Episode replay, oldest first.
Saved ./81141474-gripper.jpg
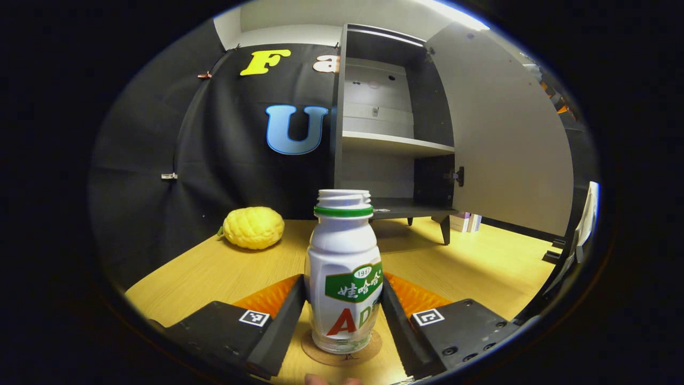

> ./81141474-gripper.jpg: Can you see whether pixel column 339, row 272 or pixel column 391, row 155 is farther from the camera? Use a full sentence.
As for pixel column 339, row 272 and pixel column 391, row 155, the farther away is pixel column 391, row 155.
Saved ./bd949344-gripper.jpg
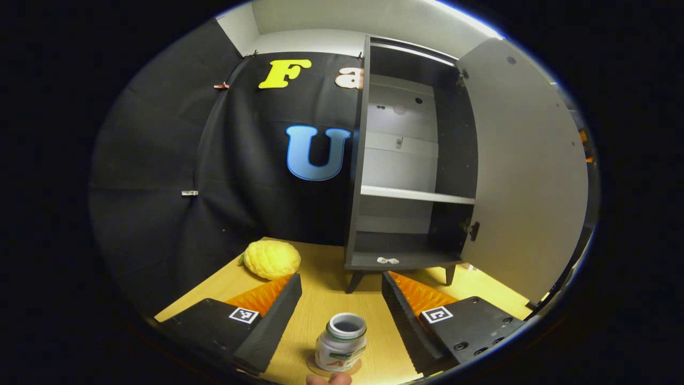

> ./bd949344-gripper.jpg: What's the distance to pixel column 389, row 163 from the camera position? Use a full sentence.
Pixel column 389, row 163 sits 66.1cm from the camera.
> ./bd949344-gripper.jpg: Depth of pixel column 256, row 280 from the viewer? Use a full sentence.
Pixel column 256, row 280 sits 43.1cm from the camera.
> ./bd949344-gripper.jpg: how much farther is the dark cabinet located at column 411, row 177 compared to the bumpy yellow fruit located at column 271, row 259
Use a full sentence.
The difference in camera distance, the dark cabinet located at column 411, row 177 minus the bumpy yellow fruit located at column 271, row 259, is 23.2cm.
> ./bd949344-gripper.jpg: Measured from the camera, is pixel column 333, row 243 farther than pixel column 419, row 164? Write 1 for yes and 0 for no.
1
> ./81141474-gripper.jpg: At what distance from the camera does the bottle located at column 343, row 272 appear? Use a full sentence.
In camera coordinates, the bottle located at column 343, row 272 has a depth of 9.1cm.
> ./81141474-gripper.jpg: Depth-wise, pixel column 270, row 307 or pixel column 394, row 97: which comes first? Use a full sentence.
Measured from the camera, the closer of pixel column 270, row 307 and pixel column 394, row 97 is pixel column 270, row 307.
